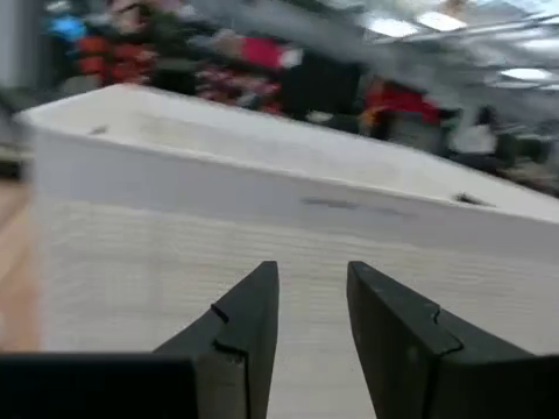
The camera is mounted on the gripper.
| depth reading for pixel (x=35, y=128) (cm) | 12 |
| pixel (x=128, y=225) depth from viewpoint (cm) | 14 |
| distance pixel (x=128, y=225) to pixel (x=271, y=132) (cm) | 28 |
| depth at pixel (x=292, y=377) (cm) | 20 |
